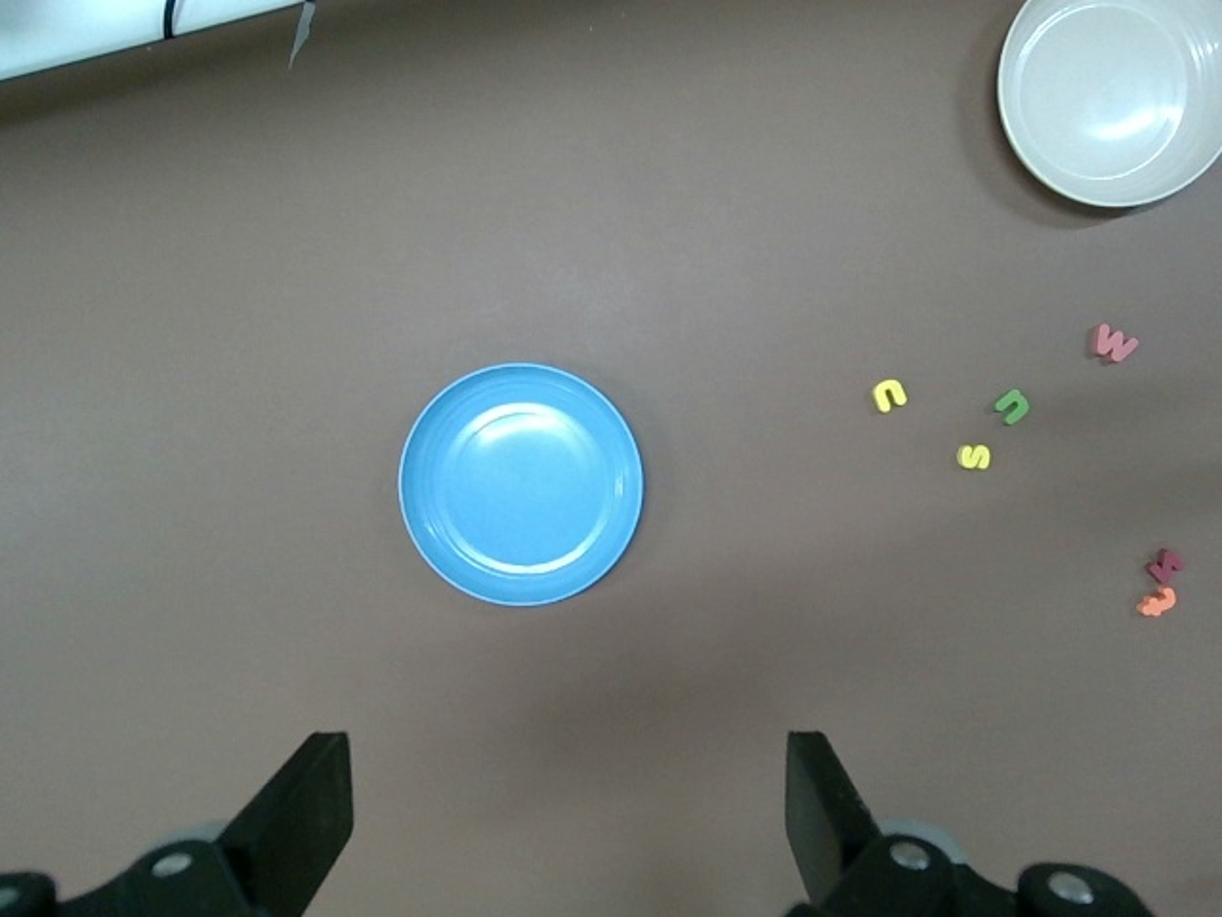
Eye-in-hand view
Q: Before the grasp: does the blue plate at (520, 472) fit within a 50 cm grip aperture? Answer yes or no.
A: yes
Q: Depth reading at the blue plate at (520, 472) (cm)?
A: 61.6
